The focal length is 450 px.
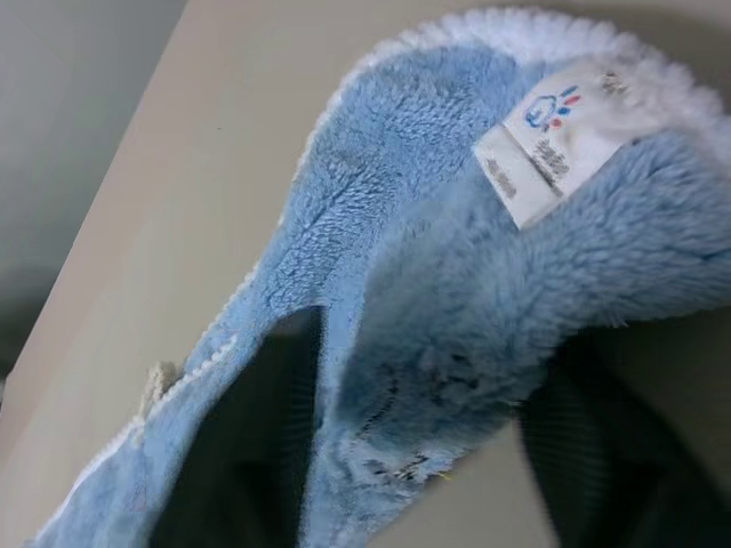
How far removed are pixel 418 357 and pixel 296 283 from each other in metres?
0.06

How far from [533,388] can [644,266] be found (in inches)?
0.94

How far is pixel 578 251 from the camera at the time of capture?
67mm

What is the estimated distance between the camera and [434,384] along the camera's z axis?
0.263 feet

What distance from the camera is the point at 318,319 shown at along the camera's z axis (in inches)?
3.48

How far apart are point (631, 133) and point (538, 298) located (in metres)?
0.03

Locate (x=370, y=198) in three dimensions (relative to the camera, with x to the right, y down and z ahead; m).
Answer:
(0.003, -0.020, 0.121)

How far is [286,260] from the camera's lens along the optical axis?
13.5cm

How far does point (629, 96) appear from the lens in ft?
0.23

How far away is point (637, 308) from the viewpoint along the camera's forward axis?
0.07 m

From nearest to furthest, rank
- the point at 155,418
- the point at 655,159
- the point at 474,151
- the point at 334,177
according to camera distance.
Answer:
the point at 655,159, the point at 474,151, the point at 334,177, the point at 155,418

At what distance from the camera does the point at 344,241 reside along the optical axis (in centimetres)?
12.6

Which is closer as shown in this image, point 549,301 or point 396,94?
point 549,301

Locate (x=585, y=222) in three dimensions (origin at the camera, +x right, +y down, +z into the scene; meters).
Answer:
(0.034, -0.008, 0.068)

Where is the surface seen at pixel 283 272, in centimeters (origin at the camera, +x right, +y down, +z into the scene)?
(-2.3, 0.0, 13.7)

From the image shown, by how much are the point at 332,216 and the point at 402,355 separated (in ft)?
0.18

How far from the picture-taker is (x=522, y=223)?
0.242 feet

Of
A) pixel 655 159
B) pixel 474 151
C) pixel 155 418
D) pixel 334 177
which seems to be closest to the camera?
pixel 655 159

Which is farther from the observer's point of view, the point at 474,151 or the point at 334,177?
the point at 334,177

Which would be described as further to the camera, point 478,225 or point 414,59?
point 414,59

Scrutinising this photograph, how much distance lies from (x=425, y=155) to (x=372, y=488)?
0.256ft

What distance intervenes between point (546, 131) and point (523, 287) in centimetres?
2.8

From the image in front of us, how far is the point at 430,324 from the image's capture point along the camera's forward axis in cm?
7.9
